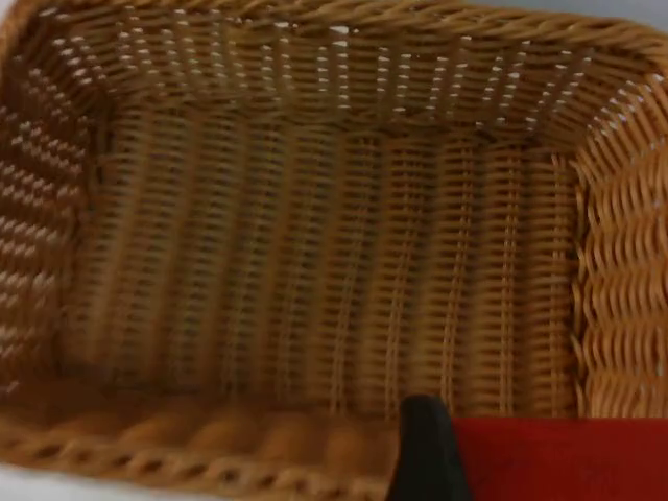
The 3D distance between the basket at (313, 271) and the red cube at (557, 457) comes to 7.5 inches.
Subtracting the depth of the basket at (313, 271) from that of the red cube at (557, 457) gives -7.2 inches.
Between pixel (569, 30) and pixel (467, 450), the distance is 8.0 inches.
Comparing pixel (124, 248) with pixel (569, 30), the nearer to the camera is pixel (569, 30).
